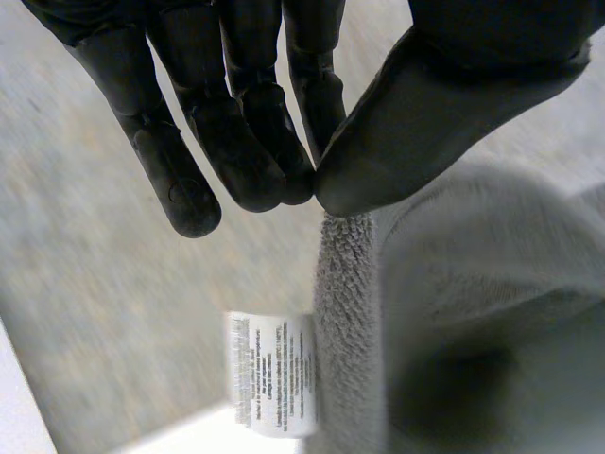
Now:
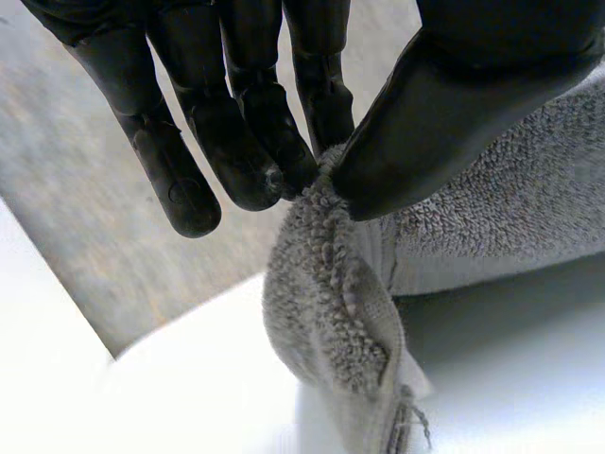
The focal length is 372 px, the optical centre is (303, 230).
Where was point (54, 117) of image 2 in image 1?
[63, 202]
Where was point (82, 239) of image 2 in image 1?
[65, 334]
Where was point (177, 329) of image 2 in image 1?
[151, 453]
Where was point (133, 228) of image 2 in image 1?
[123, 326]
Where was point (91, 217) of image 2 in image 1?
[79, 310]
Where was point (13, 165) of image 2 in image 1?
[8, 248]
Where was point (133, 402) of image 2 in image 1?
out of view
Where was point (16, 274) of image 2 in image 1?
out of view
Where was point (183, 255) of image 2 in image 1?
[173, 361]
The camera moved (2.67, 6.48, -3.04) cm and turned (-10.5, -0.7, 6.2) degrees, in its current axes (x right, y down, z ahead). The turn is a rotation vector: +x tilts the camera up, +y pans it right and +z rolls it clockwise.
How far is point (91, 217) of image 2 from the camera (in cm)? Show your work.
In image 1: (79, 310)
Lens distortion: small
With the camera's turn undone = (79, 310) rotated by (10.5, 0.7, -6.2) degrees = (97, 263)
Parallax in y = 263 - 217 = 46 px
Pixels from centre = 263 - 230 = 33 px
Depth = (focal length * move down - pixels from centre * move ahead) / parallax = (372 * 6.48 - 33 * (-3.04)) / 46 = (2410.56 - (-100.32)) / 46 = 2510.88 / 46 = 54.6 cm
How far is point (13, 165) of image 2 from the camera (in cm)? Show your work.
In image 1: (8, 248)
Lens distortion: small
With the camera's turn undone = (8, 248) rotated by (10.5, 0.7, -6.2) degrees = (15, 211)
Parallax in y = 211 - 165 = 46 px
Pixels from centre = 211 - 230 = -19 px
Depth = (focal length * move down - pixels from centre * move ahead) / parallax = (372 * 6.48 - (-19) * (-3.04)) / 46 = (2410.56 - 57.76) / 46 = 2352.8 / 46 = 51.1 cm
